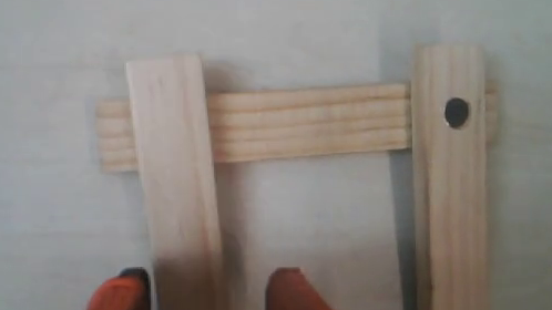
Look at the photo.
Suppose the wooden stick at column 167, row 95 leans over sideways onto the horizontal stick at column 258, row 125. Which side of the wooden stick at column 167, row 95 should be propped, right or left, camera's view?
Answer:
right
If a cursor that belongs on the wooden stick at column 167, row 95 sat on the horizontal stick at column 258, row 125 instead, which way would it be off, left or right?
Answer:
right
